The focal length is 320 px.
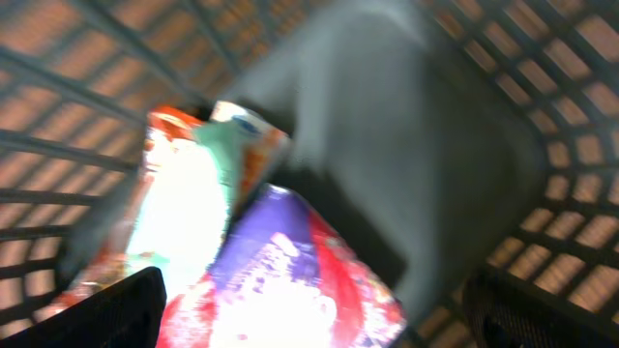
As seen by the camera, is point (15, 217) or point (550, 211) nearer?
point (15, 217)

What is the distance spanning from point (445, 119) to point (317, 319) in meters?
0.180

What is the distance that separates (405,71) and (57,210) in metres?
0.276

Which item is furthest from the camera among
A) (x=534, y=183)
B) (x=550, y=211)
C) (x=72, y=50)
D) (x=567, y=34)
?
(x=534, y=183)

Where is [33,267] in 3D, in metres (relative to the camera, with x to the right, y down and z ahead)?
(-0.196, 0.065, 0.218)

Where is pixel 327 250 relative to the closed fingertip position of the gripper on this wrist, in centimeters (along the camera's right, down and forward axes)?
(1.0, 1.3, 9.7)

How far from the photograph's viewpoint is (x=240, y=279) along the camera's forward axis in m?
0.196

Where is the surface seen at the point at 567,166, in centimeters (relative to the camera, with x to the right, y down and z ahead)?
(18.9, -0.6, 23.0)

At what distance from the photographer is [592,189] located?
20.8 cm

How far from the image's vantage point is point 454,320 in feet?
0.708

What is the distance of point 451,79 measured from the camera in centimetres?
25.5

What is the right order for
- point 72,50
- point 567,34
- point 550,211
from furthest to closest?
point 550,211 > point 567,34 > point 72,50

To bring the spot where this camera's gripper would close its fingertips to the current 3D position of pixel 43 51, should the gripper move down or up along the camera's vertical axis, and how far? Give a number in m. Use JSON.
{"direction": "up", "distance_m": 0.083}

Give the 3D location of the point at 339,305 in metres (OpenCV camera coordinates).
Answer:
(0.016, 0.078, 0.185)

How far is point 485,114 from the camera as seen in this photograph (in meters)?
0.253

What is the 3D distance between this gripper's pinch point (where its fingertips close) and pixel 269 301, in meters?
0.109

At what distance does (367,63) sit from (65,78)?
0.200 m

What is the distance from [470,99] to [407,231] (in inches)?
4.67

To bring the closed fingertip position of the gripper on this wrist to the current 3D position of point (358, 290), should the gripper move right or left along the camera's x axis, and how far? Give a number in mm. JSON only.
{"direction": "right", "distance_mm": 28}

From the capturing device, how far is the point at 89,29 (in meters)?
0.130

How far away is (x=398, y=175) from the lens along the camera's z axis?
25.1 centimetres

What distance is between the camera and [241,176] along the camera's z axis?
217mm

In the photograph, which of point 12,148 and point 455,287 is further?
point 455,287

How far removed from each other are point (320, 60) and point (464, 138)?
13.2cm

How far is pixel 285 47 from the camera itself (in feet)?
0.815

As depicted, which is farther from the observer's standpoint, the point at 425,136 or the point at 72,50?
the point at 425,136

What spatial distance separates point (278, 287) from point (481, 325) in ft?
0.419
